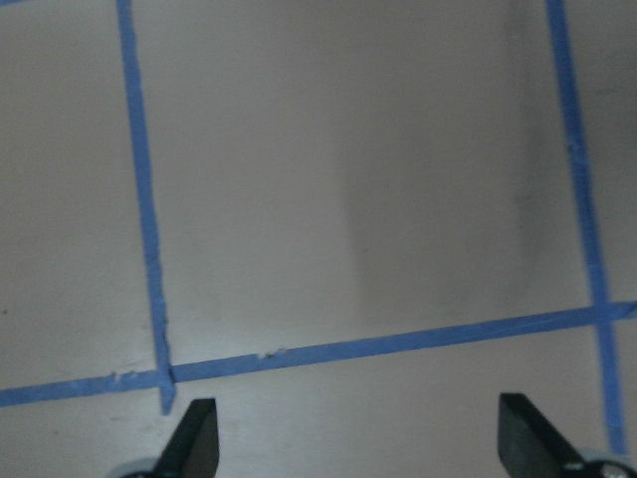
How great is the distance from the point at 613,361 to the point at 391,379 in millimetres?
123

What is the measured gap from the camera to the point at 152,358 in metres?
0.27

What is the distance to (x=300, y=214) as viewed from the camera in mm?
266

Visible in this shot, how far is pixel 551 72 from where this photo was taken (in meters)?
0.26

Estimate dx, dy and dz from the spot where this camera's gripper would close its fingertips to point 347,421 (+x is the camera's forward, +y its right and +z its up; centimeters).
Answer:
(10.2, 0.4, -4.6)

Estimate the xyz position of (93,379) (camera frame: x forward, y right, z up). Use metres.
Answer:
(0.272, -0.134, -0.083)

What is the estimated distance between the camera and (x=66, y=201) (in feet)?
0.90

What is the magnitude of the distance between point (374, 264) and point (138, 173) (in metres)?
0.15

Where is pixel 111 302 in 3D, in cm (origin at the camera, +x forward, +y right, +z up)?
(27.2, -12.2, -3.7)

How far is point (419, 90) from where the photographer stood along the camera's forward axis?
0.26 meters

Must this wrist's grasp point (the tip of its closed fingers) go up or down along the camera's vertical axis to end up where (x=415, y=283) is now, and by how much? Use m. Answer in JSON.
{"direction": "up", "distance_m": 0.033}

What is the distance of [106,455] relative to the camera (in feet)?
0.89

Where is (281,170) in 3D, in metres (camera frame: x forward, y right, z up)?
(0.267, -0.023, 0.039)

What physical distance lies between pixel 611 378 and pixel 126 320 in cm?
27.6

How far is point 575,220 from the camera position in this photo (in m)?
0.26

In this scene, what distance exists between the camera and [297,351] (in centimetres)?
26.5

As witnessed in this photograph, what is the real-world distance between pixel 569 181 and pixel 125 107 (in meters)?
0.26

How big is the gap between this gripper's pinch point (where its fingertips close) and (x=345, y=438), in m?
0.12

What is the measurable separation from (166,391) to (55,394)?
6.8 cm

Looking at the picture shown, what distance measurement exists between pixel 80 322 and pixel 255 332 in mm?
105

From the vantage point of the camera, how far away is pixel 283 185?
26.7 cm

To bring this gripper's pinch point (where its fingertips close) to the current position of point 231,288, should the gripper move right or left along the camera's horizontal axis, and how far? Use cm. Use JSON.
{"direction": "left", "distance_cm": 6.3}

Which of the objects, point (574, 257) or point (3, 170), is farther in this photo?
point (3, 170)
